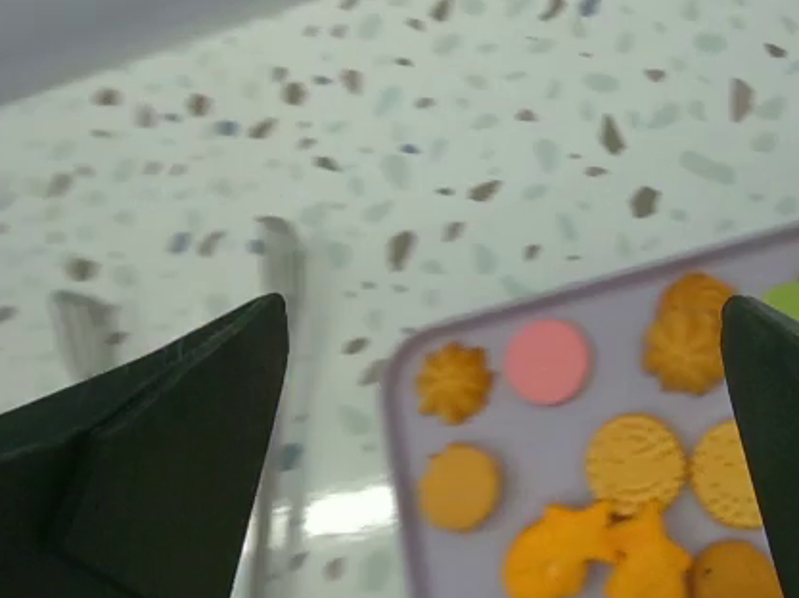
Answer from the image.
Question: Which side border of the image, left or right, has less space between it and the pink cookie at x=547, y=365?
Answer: Right.

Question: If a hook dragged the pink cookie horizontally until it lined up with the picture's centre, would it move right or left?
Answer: Left.

